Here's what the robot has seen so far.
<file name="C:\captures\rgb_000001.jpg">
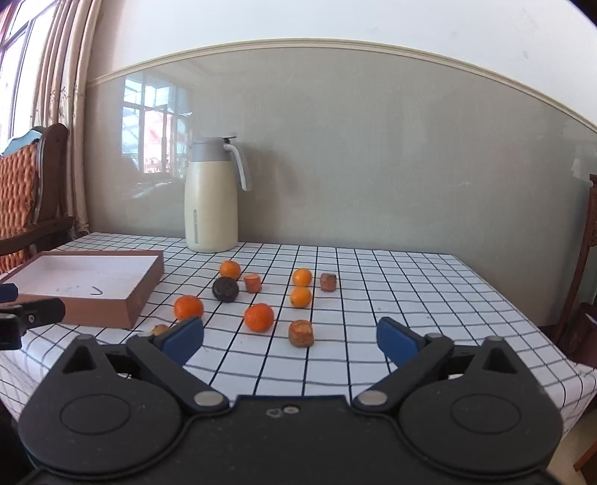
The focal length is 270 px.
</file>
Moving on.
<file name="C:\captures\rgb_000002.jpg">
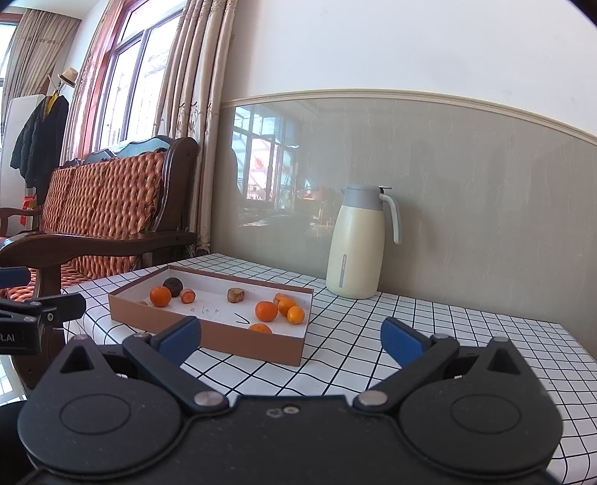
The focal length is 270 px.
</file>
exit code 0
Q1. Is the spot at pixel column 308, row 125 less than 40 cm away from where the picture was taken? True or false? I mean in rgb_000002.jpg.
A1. False.

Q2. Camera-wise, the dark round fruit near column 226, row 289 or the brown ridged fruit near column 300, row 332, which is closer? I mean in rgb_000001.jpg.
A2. The brown ridged fruit.

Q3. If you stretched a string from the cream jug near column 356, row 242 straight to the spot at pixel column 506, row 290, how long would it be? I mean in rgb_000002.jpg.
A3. Approx. 45.2 cm.

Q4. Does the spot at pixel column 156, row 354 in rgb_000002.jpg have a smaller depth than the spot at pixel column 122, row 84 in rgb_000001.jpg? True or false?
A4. True.

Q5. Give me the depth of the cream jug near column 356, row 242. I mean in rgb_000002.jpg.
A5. Approx. 62.8 cm.

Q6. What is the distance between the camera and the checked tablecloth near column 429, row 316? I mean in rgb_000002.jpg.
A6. Approx. 56.8 cm.

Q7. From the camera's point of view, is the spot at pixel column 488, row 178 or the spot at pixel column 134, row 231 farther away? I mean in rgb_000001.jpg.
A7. The spot at pixel column 134, row 231.

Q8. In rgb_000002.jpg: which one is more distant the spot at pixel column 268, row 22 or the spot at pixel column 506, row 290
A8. The spot at pixel column 268, row 22.

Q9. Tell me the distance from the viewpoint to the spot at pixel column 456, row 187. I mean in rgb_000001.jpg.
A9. Approx. 64.9 cm.

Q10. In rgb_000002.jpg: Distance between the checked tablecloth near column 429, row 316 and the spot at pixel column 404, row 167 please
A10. Approx. 39.0 cm.

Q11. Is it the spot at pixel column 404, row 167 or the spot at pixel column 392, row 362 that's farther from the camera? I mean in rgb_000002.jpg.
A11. The spot at pixel column 404, row 167.

